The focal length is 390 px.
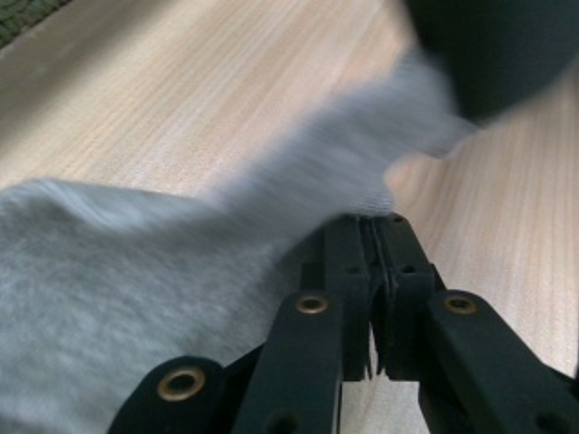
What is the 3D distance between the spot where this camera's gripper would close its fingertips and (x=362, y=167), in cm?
2.3

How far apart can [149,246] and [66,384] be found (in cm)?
3.2

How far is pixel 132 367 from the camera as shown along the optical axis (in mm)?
84

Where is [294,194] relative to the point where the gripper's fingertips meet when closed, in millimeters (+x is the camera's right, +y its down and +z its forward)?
(-19, -13, -8)

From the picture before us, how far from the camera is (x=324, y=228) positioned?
10.4cm

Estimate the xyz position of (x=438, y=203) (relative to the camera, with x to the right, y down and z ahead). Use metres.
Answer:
(0.051, -0.005, 0.131)

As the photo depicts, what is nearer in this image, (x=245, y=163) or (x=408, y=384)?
(x=408, y=384)

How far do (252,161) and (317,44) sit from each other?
0.215 feet

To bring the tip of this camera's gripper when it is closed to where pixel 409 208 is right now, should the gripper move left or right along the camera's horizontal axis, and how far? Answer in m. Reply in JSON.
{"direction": "right", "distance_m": 0.020}

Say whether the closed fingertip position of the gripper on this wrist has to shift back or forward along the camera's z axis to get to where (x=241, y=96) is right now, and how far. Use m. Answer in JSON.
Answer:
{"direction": "forward", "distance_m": 0.025}

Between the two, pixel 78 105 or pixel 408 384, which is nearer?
pixel 408 384

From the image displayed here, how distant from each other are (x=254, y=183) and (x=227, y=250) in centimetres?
1.9

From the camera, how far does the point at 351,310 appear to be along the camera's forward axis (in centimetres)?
7.1

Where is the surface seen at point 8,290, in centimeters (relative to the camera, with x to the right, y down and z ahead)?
(-5.8, 1.5, 8.7)

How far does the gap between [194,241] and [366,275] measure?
0.045 meters

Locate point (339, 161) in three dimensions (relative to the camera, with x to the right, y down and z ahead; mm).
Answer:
(15, -16, 114)

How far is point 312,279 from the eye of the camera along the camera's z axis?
80 mm

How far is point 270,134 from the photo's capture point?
0.131 m

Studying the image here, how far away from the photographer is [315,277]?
0.081m

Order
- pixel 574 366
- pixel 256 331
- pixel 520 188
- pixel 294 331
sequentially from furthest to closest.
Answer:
pixel 520 188, pixel 574 366, pixel 256 331, pixel 294 331

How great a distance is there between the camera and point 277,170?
10.7cm

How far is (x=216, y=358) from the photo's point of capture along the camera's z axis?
8.6 cm

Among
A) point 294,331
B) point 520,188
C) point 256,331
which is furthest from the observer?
point 520,188

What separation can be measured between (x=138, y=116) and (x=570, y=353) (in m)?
0.152

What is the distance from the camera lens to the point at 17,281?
0.088 m

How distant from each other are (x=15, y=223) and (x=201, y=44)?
0.088m
